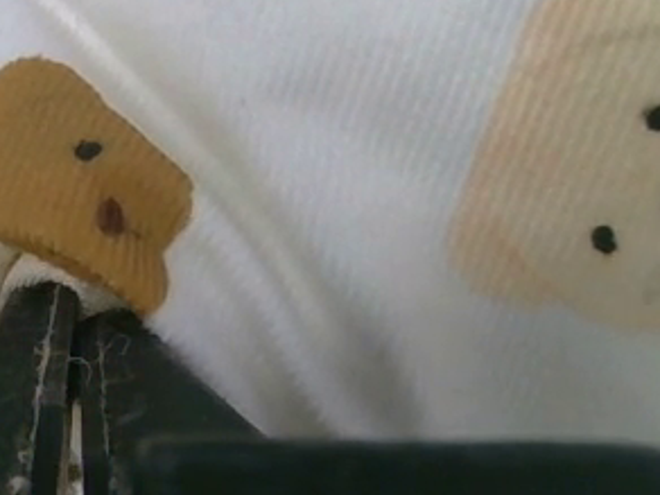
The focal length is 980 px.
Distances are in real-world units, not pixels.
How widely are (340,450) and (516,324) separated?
0.240 ft

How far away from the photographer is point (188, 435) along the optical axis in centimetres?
8.2

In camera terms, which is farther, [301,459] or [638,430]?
[638,430]

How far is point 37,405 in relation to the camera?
0.283 feet

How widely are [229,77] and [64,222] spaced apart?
0.085ft

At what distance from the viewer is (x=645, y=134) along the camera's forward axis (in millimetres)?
103

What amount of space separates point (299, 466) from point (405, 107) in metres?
0.08

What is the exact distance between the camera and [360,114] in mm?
111

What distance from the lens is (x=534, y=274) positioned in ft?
0.35

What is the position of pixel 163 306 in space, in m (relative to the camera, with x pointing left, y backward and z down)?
(0.018, -0.107, 0.007)

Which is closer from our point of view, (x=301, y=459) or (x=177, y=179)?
(x=301, y=459)

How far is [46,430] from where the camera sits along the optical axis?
82mm

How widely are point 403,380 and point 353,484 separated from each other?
74mm

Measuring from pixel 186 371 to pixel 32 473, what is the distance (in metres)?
0.03

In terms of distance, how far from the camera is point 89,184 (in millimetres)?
109

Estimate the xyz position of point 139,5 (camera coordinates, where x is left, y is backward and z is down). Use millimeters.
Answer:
(23, -118, -30)

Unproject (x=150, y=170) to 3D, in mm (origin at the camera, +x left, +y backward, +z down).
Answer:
(21, -112, -9)

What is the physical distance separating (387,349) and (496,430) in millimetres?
13

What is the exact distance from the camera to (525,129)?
10.6 centimetres

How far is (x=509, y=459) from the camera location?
0.04 metres
